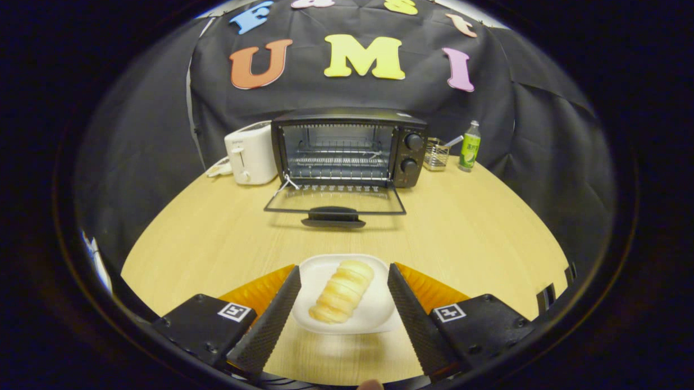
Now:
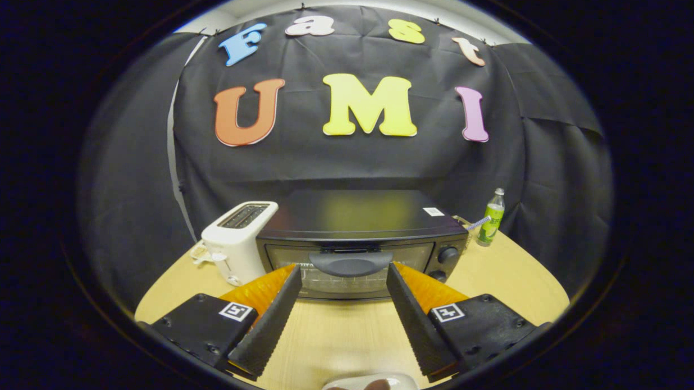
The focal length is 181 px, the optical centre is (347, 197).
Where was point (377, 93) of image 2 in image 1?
[370, 48]
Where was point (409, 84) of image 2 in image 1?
[399, 43]
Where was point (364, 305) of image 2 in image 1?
[348, 189]
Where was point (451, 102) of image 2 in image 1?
[438, 58]
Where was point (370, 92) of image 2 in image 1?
[365, 47]
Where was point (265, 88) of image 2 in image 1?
[276, 46]
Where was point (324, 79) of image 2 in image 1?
[326, 38]
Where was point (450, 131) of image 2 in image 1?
[435, 79]
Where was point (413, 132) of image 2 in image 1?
[401, 76]
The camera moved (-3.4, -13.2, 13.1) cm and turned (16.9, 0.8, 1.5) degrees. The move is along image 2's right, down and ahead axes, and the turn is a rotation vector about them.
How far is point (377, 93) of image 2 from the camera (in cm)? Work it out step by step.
In image 1: (370, 48)
Lens distortion: too large to triangulate
Depth by eye ≈ 58.3 cm
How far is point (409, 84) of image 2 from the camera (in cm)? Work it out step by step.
In image 1: (399, 43)
Lens distortion: too large to triangulate
Depth by eye ≈ 57.4 cm
